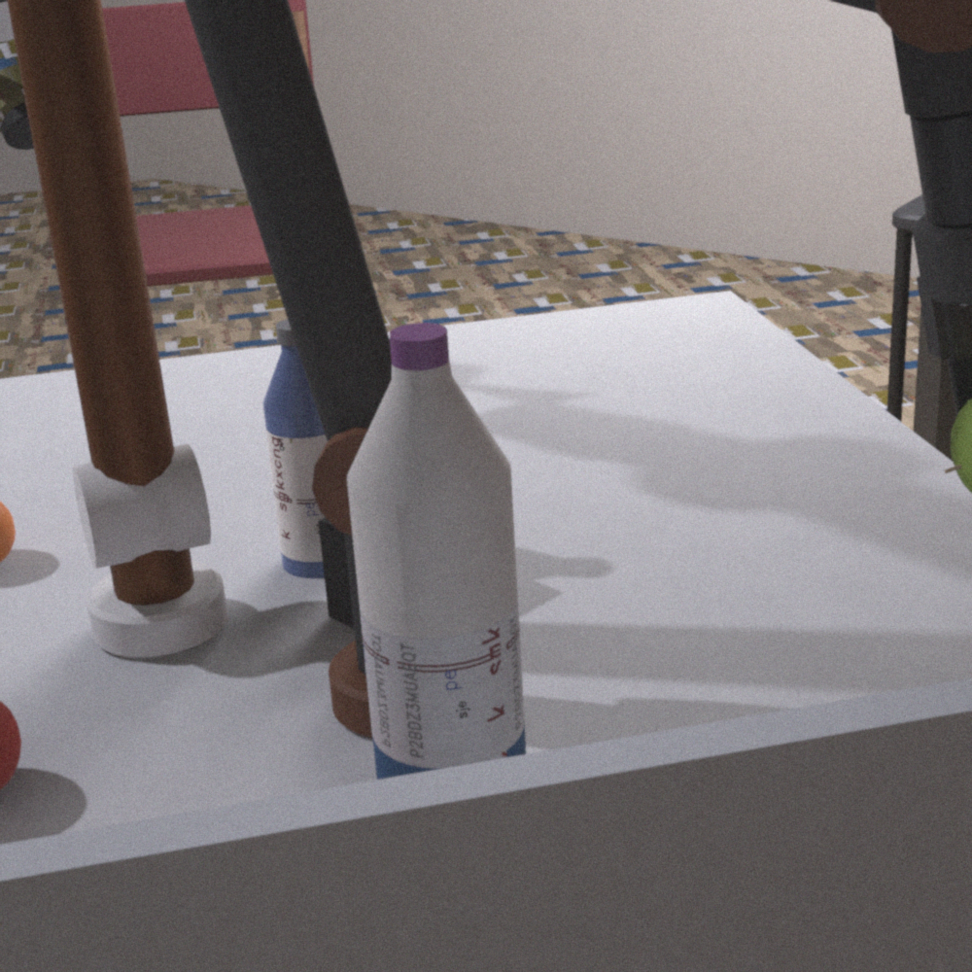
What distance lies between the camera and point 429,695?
83.5 centimetres

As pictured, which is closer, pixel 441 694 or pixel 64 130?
pixel 441 694

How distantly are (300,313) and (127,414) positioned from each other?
0.219 metres

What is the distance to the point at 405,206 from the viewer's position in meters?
4.824

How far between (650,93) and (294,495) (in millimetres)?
3201

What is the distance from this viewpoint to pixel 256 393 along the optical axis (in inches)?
64.27

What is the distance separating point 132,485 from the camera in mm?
1095

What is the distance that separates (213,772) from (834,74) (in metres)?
3.261

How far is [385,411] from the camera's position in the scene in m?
0.803

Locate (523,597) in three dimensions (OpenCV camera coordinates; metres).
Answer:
(0.029, 0.085, 1.185)

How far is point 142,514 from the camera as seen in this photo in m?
1.094

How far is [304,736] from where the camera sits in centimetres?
102.4

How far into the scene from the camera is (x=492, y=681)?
2.764 feet

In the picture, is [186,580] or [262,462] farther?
[262,462]

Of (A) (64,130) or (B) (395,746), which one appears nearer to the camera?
(B) (395,746)

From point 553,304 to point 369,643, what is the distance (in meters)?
3.075

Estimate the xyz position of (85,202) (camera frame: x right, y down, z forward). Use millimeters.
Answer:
(-267, -189, 1030)
